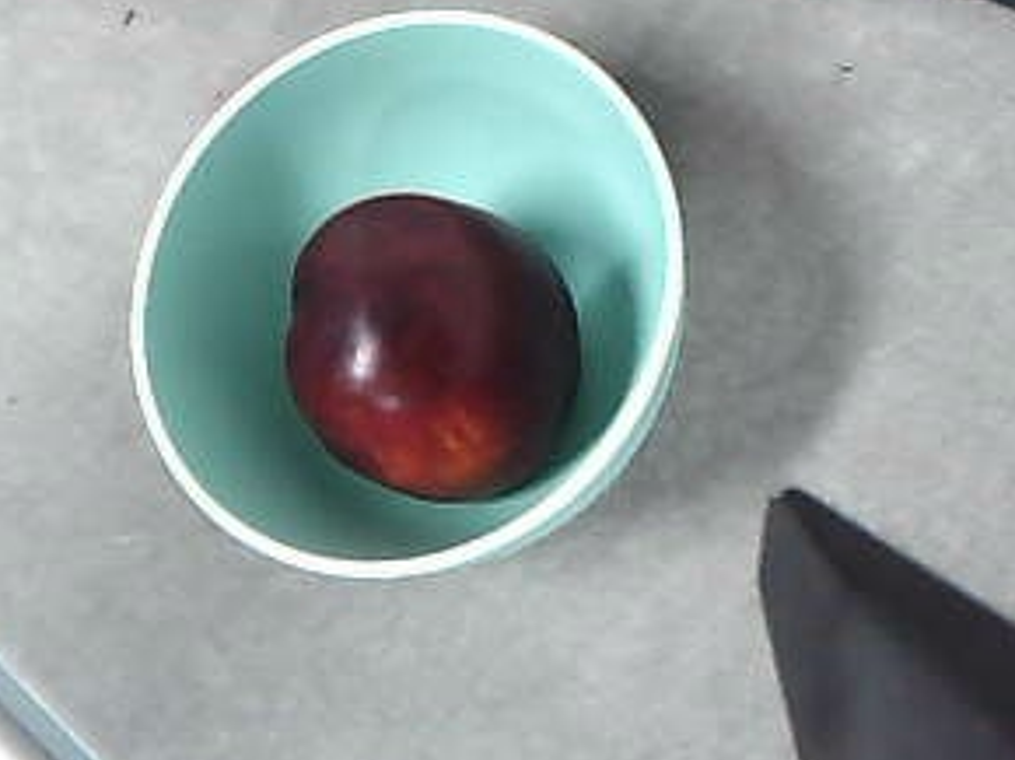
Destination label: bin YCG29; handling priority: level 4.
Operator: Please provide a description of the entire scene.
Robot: A round, mint-green container with a white rim rests on a mottled grey surface and holds a single dark red, glossy fruit. A dark, tapered gripper finger extends into view at the lower right. A pale strip is partly visible in the lower left corner.
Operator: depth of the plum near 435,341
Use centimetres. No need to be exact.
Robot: About 31 cm.
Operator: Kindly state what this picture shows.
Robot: The picture shows a dark red fruit inside a mint-green, white-rimmed container on a grey surface, with a dark gripper finger nearby.
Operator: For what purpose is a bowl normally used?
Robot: Holding or serving food.
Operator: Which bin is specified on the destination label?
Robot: The destination label specifies bin YCG29.
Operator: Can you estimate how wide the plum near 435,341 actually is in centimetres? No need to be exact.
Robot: About 6 cm.
